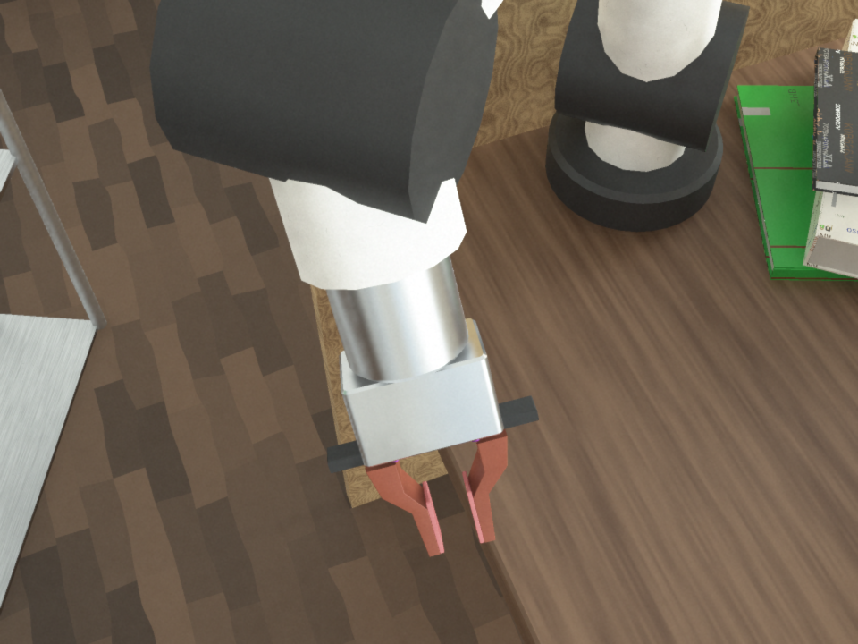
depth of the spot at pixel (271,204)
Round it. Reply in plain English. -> Roughly 150 centimetres from the viewpoint.
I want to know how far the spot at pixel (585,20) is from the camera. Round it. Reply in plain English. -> Looks like 60 centimetres.
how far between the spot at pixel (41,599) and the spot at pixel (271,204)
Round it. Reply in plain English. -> Close to 62 centimetres.
